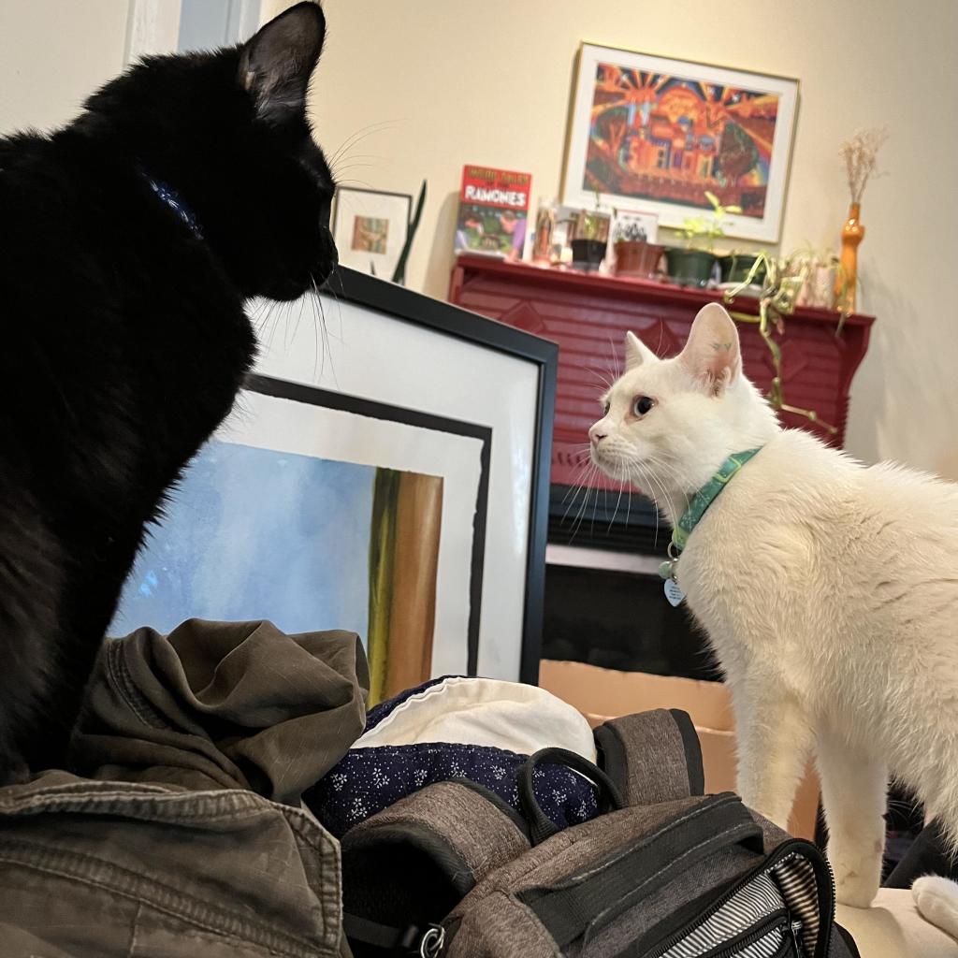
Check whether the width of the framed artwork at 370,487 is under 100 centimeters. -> yes
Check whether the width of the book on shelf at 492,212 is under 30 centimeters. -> yes
